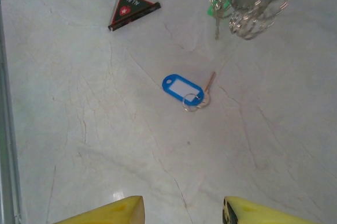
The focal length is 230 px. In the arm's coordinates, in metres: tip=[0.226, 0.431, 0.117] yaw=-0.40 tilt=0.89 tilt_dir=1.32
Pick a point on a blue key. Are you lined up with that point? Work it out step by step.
Blue key: at (183, 89)
Where the gripper would land if lowered vertically: (206, 215)
Gap right in the picture ≈ -0.016 m
Gap up in the picture ≈ 0.118 m
Picture right, in the arm's axes = (cos(yaw), sin(yaw)) = (cos(-0.40), sin(-0.40)) = (0.921, -0.389)
Picture up, in the arm's axes = (-sin(yaw), cos(yaw)) = (0.389, 0.921)
Move = gap right × picture right + gap up × picture up = -0.016 × (0.921, -0.389) + 0.118 × (0.389, 0.921) = (0.031, 0.115) m
New position = tip + move = (0.226, 0.431) + (0.031, 0.115) = (0.257, 0.546) m
Distance to move = √(0.031² + 0.115²) = 0.119 m
Lined up (within 0.02 m)? 0.119 ≥ 0.02, so no
